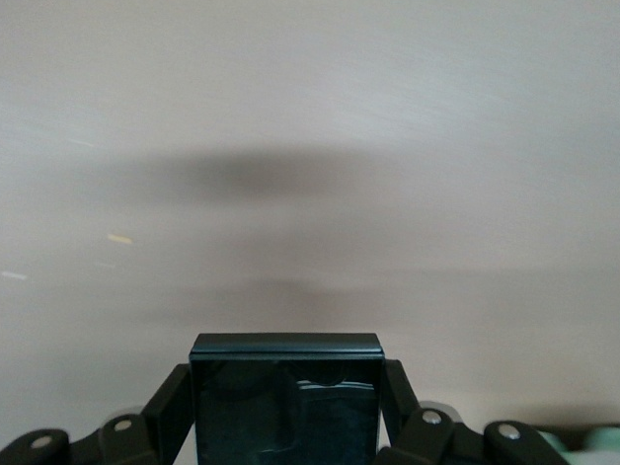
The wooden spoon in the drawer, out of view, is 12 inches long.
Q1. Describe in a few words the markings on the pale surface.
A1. Blurry dark smudges and small light flecks

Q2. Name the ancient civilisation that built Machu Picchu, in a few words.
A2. The Inca civilisation

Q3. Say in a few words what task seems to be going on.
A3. Unclear; perhaps approaching a pale surface

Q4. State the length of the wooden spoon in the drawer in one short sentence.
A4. The wooden spoon is 12 inches long.

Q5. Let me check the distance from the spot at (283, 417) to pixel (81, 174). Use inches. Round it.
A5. About 8 inches

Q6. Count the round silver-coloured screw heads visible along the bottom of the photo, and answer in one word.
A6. Four

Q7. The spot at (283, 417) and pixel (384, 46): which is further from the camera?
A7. Pixel (384, 46)

